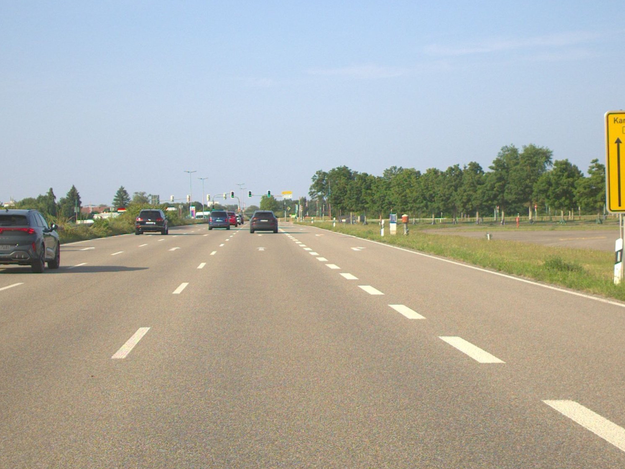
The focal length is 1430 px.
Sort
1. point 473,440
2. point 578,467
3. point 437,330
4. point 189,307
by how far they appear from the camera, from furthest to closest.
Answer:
1. point 189,307
2. point 437,330
3. point 473,440
4. point 578,467

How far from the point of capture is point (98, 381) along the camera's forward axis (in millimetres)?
13028

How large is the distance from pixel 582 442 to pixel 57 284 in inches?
843

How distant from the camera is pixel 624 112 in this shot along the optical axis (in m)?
31.1

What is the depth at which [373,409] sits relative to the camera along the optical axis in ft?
36.7

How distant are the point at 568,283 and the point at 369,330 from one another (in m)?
12.0

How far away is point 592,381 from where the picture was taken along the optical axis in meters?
13.1

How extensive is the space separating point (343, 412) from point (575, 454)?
7.53 ft

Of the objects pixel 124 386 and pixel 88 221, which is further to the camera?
pixel 88 221

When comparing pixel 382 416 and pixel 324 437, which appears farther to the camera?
pixel 382 416

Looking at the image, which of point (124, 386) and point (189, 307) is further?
point (189, 307)

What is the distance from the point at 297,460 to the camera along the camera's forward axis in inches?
355

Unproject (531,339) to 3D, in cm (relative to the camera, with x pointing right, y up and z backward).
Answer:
(266, -127, -1742)

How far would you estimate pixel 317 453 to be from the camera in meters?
9.20

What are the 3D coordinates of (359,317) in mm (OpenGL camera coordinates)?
(686, -1204, -20816)

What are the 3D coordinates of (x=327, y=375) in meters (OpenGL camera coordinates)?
(0.15, -1.33, -13.56)

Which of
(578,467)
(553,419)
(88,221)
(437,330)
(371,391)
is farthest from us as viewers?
(88,221)

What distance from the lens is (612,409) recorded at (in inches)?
444

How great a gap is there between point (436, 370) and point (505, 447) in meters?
4.53

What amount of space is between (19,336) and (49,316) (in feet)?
10.8

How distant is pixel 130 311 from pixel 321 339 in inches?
211

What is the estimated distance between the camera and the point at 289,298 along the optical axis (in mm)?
25372

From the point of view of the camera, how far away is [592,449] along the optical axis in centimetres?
927
